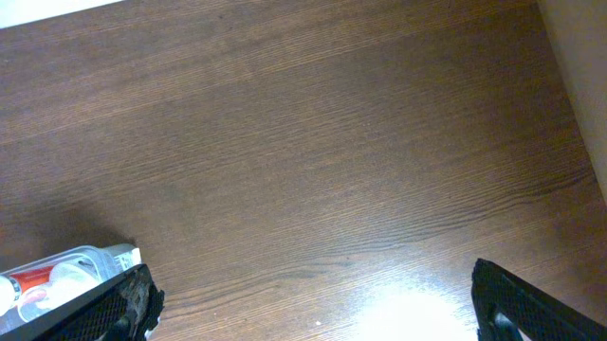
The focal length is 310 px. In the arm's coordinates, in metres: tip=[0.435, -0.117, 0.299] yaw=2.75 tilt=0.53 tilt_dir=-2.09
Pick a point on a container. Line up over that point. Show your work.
Container: at (45, 283)
Going straight down, the gripper lands at: (282, 219)
Error right in the image ~ -0.211 m
Error up in the image ~ -0.052 m
Image right, in the arm's axes = (cos(yaw), sin(yaw)) = (cos(2.75), sin(2.75)) = (-0.924, 0.382)
Image up, in the arm's axes = (-sin(yaw), cos(yaw)) = (-0.382, -0.924)
Move = error right * image right + error up * image up = -0.211 * (-0.924, 0.382) + (-0.052) * (-0.382, -0.924) = (0.215, -0.033) m
Target = tip + move = (0.435, -0.117) + (0.215, -0.033) = (0.650, -0.150) m
Length of the move = sqrt(0.215**2 + (-0.033)**2) = 0.218 m
Already lined up (within 0.02 m)? 0.218 >= 0.02, so no
